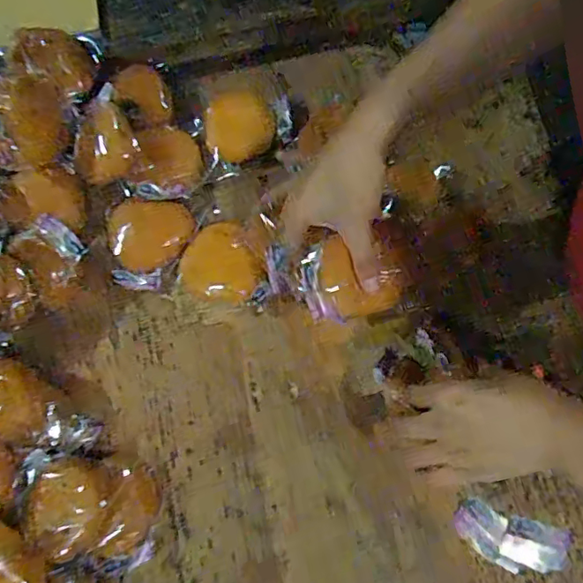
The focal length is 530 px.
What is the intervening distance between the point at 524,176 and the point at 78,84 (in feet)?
1.496

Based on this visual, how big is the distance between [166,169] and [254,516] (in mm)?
369

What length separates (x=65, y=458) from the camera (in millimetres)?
527

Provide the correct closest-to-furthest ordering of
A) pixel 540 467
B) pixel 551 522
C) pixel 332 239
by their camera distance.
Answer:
1. pixel 540 467
2. pixel 332 239
3. pixel 551 522

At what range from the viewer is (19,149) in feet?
1.760

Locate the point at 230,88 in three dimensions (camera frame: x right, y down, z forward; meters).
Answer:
(-0.070, -0.234, 0.602)

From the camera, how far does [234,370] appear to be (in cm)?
56.4

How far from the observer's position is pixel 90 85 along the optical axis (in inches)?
22.25

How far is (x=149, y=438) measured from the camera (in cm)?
54.5

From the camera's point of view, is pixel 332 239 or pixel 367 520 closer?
pixel 332 239

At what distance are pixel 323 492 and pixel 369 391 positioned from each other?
109 mm

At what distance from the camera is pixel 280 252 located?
488 millimetres

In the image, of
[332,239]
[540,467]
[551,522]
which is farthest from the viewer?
[551,522]

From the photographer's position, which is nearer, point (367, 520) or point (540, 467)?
point (540, 467)

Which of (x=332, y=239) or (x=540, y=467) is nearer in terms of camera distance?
(x=540, y=467)

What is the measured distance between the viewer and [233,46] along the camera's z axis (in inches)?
23.86

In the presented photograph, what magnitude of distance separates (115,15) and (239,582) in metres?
0.602

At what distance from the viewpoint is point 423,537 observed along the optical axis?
0.528 m

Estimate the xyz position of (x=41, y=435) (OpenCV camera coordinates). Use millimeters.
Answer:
(-239, 137, 529)

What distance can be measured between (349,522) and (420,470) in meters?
0.128

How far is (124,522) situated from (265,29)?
1.781 feet

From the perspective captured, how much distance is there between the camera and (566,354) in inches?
15.32

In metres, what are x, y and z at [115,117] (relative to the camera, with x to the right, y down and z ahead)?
(-0.184, -0.183, 0.559)
